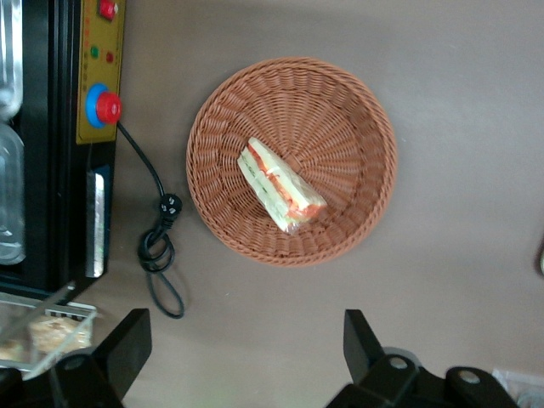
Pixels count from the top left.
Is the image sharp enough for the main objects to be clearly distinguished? Yes, the main objects are clear enough to be readily distinguished.
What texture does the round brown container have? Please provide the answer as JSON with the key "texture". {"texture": "woven"}
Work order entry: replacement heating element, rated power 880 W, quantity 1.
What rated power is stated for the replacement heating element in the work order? The stated rated power is 880 W.
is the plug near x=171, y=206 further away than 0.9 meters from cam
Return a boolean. False
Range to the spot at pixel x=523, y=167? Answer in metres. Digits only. 0.497
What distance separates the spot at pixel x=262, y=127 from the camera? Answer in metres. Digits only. 0.486
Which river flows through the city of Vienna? The Danube flows through Vienna.
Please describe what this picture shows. The picture shows a wrapped sandwich in a round woven basket on a grey surface, with a black and yellow appliance and its cord to the left and dark gripper parts along the bottom edge.
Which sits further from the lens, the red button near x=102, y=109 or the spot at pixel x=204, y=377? spot at pixel x=204, y=377
